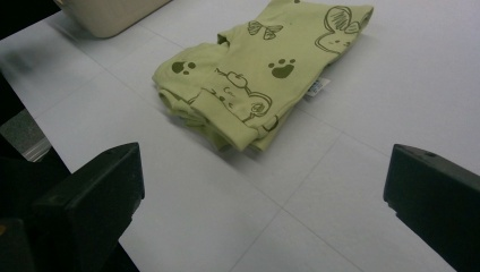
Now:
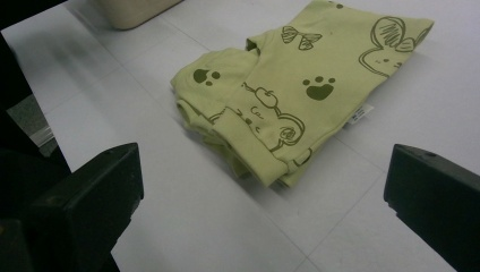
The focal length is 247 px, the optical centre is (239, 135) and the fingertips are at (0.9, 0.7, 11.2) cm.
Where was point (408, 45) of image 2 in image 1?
[354, 28]
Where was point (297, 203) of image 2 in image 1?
[270, 166]
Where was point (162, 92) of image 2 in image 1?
[145, 88]
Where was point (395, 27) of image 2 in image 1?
[343, 14]
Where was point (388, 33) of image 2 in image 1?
[338, 19]
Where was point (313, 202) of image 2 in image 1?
[284, 163]
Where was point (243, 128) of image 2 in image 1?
[218, 105]
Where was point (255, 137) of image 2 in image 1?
[228, 111]
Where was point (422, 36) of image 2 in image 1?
[366, 19]
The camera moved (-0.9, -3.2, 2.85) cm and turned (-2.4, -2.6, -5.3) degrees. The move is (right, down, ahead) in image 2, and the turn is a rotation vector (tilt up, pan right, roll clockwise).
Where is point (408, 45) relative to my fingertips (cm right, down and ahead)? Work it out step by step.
Match in image 1: (354, 28)
Lens distortion: small
Corrected for the turn = (354, 28) rotated by (2.4, 2.6, 5.3) degrees = (381, 25)
Shift in x = 381 − 408 = -27 px
Pixels from centre = 381 − 239 = 142 px
Depth = (focal length × move right − pixels from centre × move ahead) / shift = (247 × (-0.9) − 142 × 2.85) / (-27) = (-222.3 − 404.7) / (-27) = -627 / (-27) = 23.2 cm
Right of the camera = (x − centre x) × depth / focal length = (408 − 239) × 23.2 / 247 = 15.9 cm
Down from the camera = (y − centre y) × depth / focal length = (45 − 135) × 23.2 / 247 = -8.5 cm
Offset = (right, down, depth) − fingertips = (15.9, -8.5, 23.2) − (0.9, 0.7, 11.2) = (15.0, -9.2, 12.0) cm
Between the fingers? no
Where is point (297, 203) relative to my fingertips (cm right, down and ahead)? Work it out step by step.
Match in image 1: (270, 166)
Lens distortion: small
Corrected for the turn = (270, 166) rotated by (2.4, 2.6, 5.3) degrees = (279, 159)
Shift in y = 159 − 203 = -44 px
Pixels from centre = 159 − 135 = 24 px
Depth = (focal length × move down − pixels from centre × move ahead) / shift = (247 × (-3.2) − 24 × 2.85) / (-44) = (-790.4 − 68.4) / (-44) = -858.8 / (-44) = 19.5 cm
Right of the camera = (x − centre x) × depth / focal length = (297 − 239) × 19.5 / 247 = 4.6 cm
Down from the camera = (y − centre y) × depth / focal length = (203 − 135) × 19.5 / 247 = 5.4 cm
Offset = (right, down, depth) − fingertips = (4.6, 5.4, 19.5) − (0.9, 0.7, 11.2) = (3.7, 4.7, 8.3) cm
Between the fingers? no
